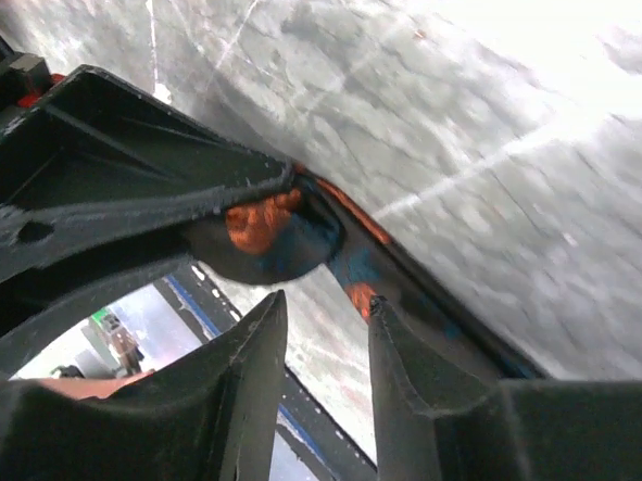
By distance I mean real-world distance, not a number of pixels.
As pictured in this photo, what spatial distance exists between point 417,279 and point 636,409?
0.124 metres

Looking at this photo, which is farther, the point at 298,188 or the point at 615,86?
the point at 298,188

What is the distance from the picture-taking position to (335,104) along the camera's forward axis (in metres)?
0.144

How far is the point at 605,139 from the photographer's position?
0.299 feet

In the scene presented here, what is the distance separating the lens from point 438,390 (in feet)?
0.240

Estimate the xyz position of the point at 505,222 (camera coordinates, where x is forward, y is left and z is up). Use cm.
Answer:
(12.0, -4.8, 0.5)

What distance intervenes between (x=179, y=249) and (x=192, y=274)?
18.5 cm

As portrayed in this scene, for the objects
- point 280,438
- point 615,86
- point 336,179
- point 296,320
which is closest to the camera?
point 615,86

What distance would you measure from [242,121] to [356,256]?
7.1cm

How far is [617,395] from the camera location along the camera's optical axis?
3.2 centimetres

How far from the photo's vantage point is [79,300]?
0.536 feet

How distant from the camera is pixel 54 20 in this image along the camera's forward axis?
28.1cm

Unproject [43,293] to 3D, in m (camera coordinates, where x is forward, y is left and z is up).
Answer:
(0.155, 0.089, -0.017)

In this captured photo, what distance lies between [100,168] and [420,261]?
0.111m

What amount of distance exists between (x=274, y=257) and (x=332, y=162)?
0.127 feet

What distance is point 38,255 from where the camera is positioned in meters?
0.139

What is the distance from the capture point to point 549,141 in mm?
100

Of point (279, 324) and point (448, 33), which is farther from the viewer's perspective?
point (279, 324)

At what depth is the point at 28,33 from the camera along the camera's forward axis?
1.083 ft

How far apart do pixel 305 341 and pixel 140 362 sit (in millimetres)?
774

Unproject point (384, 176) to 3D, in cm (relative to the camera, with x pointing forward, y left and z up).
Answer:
(14.4, -1.9, 2.0)

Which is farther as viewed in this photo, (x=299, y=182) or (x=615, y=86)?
(x=299, y=182)

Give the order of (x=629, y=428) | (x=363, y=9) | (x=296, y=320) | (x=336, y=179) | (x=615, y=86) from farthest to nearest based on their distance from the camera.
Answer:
(x=296, y=320) → (x=336, y=179) → (x=363, y=9) → (x=615, y=86) → (x=629, y=428)
